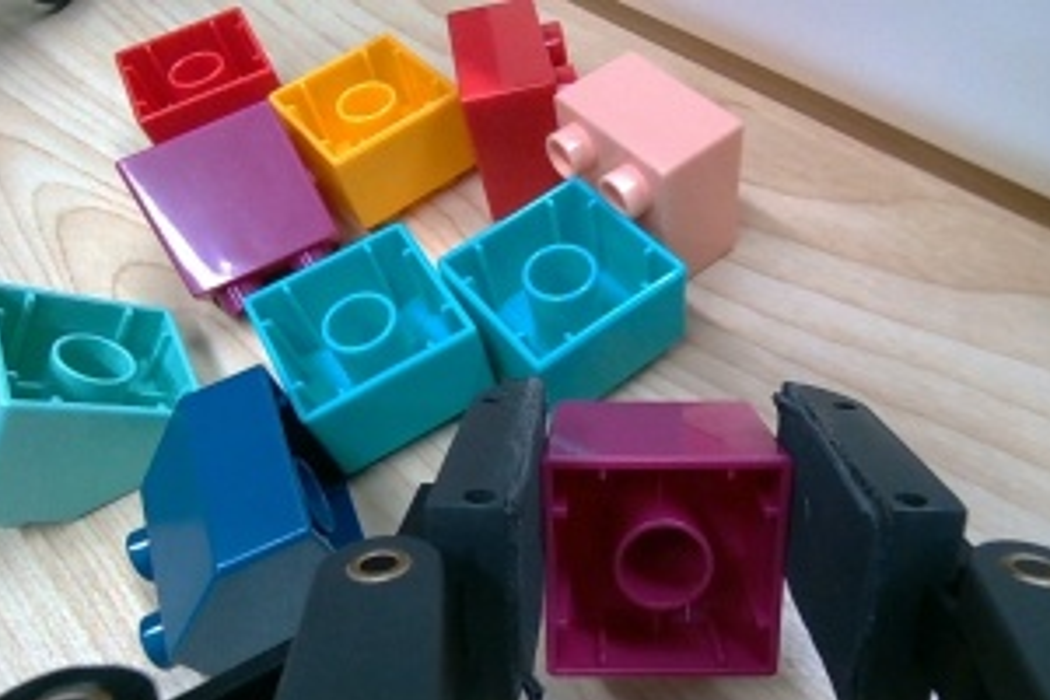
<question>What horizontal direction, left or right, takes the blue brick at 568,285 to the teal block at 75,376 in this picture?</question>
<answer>Left.</answer>
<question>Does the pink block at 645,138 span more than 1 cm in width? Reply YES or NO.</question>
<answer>YES.</answer>
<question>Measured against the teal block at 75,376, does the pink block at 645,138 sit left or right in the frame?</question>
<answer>Right.</answer>
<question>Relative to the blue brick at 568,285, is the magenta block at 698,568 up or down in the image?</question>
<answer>Down.</answer>
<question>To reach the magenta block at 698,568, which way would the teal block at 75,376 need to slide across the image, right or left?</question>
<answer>Right.</answer>
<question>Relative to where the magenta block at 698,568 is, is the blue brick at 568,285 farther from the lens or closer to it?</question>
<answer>Farther.</answer>
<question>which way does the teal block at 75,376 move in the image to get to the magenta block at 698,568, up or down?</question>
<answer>Down.</answer>
